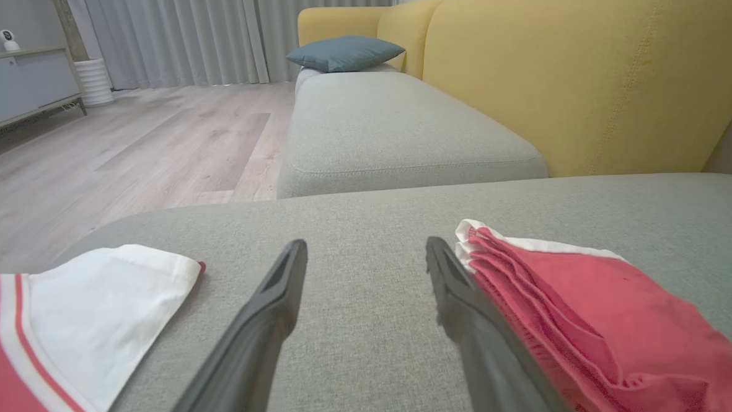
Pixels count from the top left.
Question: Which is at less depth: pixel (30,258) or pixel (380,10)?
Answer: That's pixel (30,258).

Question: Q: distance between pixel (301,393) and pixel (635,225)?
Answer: Estimated: 37.1 cm.

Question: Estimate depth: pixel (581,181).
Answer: Roughly 43.5 cm.

